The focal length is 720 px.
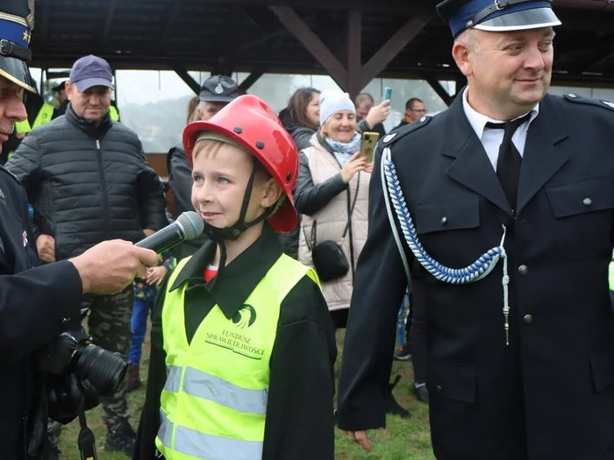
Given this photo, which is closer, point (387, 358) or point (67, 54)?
point (387, 358)

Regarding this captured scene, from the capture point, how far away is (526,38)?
79.3 inches

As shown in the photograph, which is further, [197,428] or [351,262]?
[351,262]

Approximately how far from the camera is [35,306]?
1.41 metres

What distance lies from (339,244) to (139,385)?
182 centimetres

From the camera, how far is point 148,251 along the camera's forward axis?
1581 millimetres

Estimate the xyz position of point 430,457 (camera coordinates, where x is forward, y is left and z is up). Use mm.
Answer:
(4077, -686, -1276)

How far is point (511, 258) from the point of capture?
1989mm

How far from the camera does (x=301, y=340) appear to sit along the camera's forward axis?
5.97 feet

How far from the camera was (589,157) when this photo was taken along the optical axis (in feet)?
6.57

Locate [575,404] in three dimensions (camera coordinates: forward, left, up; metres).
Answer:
(1.96, -0.71, -0.46)

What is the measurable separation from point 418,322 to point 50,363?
3.07m

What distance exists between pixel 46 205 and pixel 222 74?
8.20 metres

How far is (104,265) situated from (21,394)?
1.19ft

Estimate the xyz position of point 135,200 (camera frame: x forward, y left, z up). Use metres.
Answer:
(4.05, 0.98, 0.17)

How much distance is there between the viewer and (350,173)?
4.27 metres

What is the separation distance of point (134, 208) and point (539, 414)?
270 centimetres

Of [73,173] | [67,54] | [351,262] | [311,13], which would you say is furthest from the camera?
[67,54]

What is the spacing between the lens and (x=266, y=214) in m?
2.03

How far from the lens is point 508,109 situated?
2059 mm

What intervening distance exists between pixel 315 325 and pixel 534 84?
878 mm

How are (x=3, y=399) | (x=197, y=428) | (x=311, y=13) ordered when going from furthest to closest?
(x=311, y=13) > (x=197, y=428) > (x=3, y=399)
